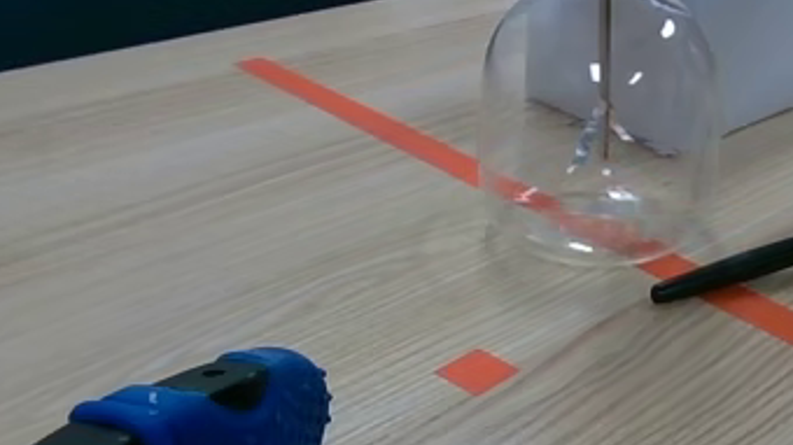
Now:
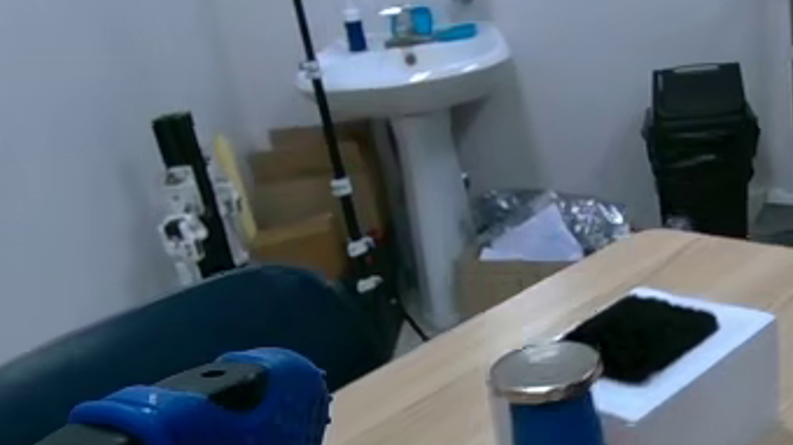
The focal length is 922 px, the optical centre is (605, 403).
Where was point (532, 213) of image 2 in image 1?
out of view
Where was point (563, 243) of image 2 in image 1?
hidden
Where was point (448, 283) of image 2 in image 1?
hidden
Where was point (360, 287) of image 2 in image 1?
hidden
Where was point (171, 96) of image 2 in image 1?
out of view
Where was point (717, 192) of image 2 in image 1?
hidden
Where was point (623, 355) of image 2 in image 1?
out of view
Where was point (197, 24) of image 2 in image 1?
out of view
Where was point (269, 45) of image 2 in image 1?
out of view
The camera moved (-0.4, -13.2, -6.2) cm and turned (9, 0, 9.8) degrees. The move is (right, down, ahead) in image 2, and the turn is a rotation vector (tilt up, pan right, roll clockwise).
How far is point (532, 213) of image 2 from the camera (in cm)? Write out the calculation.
Same point in image 1: out of view, so can't triangulate
Depth ≈ 281.6 cm
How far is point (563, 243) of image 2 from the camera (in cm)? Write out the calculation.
Same point in image 1: hidden, so can't triangulate
Depth ≈ 267.3 cm
